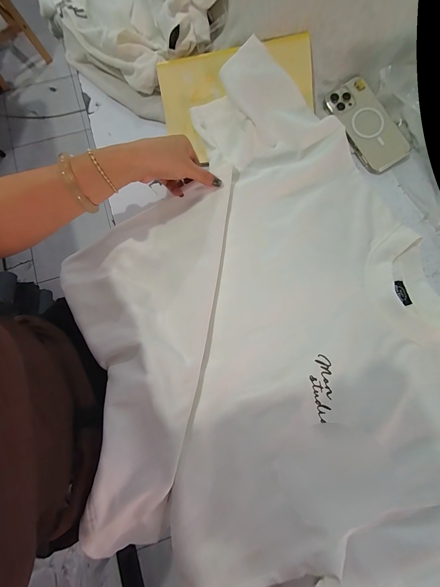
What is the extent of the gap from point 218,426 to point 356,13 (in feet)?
2.053

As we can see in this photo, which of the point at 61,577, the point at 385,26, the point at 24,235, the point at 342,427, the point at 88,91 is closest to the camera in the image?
the point at 24,235

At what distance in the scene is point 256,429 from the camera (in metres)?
0.325

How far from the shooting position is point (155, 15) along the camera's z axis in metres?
0.390

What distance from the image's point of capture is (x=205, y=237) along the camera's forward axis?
36.4cm

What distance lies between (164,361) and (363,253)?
0.333 metres

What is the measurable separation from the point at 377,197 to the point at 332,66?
0.752 ft

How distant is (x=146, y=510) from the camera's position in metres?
0.313

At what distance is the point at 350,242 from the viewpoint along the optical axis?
378 millimetres

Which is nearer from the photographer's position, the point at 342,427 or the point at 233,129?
the point at 342,427

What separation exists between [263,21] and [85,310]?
1.695 feet

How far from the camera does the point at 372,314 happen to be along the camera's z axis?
351 millimetres

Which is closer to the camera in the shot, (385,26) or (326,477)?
(326,477)

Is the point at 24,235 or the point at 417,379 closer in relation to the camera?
the point at 24,235

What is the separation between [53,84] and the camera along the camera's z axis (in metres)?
1.404

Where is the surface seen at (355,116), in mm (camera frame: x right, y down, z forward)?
(229, -300, 409)

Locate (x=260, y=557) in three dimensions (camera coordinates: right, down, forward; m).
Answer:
(0.049, 0.320, 0.293)

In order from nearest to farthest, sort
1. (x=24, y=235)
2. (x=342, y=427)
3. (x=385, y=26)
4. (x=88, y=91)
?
(x=24, y=235) → (x=342, y=427) → (x=385, y=26) → (x=88, y=91)

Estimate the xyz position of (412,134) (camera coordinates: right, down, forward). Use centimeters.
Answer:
(32.8, -27.1, 41.3)

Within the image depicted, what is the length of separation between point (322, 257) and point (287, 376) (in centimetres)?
18.6

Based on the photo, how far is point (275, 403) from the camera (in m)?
0.331

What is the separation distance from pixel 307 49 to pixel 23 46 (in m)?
1.893

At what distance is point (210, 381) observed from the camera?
0.329 m
